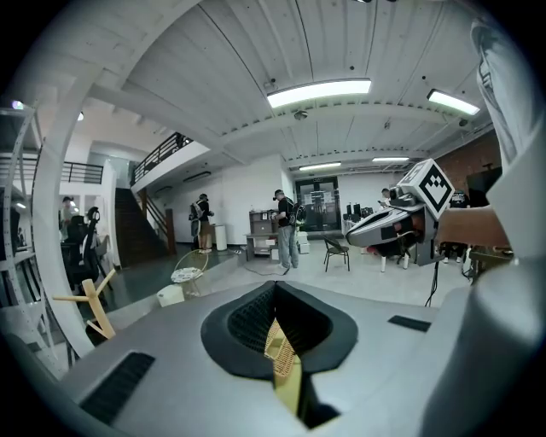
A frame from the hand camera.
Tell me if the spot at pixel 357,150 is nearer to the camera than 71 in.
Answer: no
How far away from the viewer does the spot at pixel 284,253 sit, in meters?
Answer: 2.580 m
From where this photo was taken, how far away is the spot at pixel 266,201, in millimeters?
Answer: 3426 mm
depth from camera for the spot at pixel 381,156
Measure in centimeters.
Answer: 286.7 cm
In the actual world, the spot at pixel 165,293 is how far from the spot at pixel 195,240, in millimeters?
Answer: 3090 mm
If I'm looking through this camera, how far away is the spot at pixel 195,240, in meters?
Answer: 3.813 m
